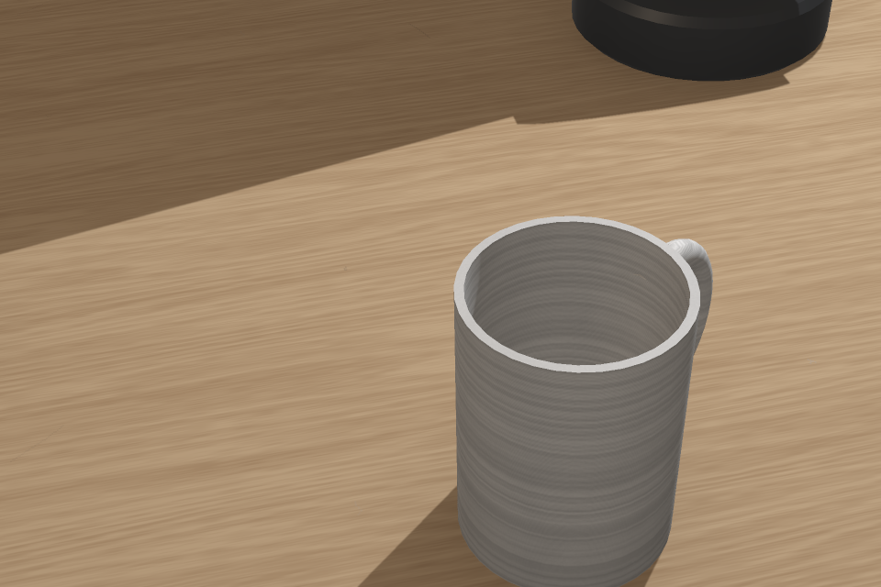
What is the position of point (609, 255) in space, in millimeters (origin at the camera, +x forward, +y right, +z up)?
(443, 54, 12)

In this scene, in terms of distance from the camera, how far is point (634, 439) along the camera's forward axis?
1.332 ft

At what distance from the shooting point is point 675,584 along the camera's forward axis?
0.45m

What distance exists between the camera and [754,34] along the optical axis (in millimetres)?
669

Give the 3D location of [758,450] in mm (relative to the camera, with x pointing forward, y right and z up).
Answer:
(494, 113, -56)

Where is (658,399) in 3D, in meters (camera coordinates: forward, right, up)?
(0.401, 0.063, -0.031)

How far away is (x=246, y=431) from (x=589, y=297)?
13.9cm

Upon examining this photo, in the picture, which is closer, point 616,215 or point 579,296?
point 579,296

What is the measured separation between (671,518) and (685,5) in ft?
1.01

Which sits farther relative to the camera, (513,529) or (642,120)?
(642,120)

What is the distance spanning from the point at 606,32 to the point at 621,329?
27.8cm

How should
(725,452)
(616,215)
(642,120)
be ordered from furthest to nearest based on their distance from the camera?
1. (642,120)
2. (616,215)
3. (725,452)

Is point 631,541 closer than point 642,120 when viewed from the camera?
Yes

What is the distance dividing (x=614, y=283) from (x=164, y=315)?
20.0 cm

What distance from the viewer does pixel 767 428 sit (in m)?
0.50

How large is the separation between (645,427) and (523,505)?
0.05 meters

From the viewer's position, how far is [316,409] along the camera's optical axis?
51.5cm

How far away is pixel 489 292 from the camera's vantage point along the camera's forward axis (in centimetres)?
44.1

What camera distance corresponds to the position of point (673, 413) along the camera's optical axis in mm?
413

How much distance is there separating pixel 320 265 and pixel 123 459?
127 mm

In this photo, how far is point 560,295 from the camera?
1.499 ft

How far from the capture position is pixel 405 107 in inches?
26.56

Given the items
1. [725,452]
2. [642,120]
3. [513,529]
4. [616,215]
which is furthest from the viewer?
[642,120]
